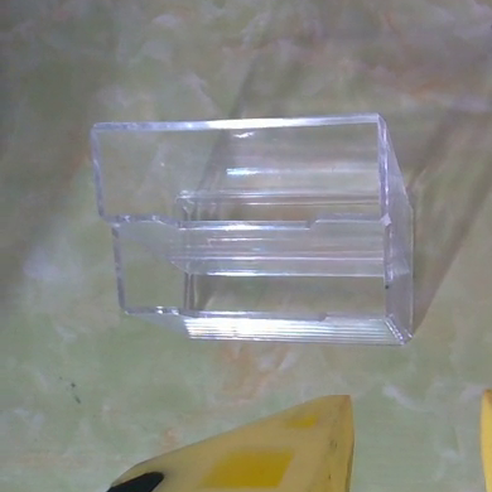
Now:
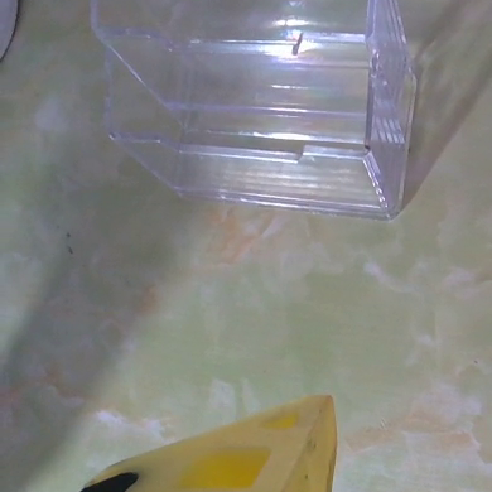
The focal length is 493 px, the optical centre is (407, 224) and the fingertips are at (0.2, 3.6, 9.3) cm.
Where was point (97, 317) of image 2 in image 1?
[114, 465]
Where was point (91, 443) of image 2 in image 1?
out of view
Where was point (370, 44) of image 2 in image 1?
[383, 221]
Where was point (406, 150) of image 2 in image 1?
[411, 277]
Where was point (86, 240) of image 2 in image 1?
[94, 388]
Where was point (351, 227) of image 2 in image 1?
[366, 354]
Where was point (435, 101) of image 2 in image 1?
[433, 227]
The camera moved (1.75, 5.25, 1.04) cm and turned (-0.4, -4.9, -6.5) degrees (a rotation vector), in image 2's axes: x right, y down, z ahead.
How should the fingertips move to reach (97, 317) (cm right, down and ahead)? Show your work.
Match in image 1: (114, 465)
Lens distortion: small
With the camera's turn undone = (114, 465) rotated by (0.4, 4.9, 6.5) degrees = (146, 419)
Disparity in y = 419 - 317 = 102 px
Pixels from centre = 419 - 224 = 195 px
Depth = (focal length * move down - pixels from centre * move ahead) / disparity = (493 * 5.25 - 195 * 1.04) / 102 = (2588.25 - 202.8) / 102 = 2385.45 / 102 = 23.4 cm
Right of the camera: about -14.9 cm
Down from the camera: about 4.5 cm
Offset = (right, down, depth) - fingertips = (-14.9, 4.5, 23.4) - (0.2, 3.6, 9.3) = (-15.1, 0.9, 14.1) cm
Between the fingers? no
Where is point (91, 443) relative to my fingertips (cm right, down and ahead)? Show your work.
Match in image 1: out of view, so can't triangulate
Depth by eye: about 22.4 cm
Right of the camera: about -14.6 cm
Down from the camera: about 10.1 cm
Offset = (right, down, depth) - fingertips = (-14.6, 10.1, 22.4) - (0.2, 3.6, 9.3) = (-14.8, 6.5, 13.1) cm
Between the fingers? no
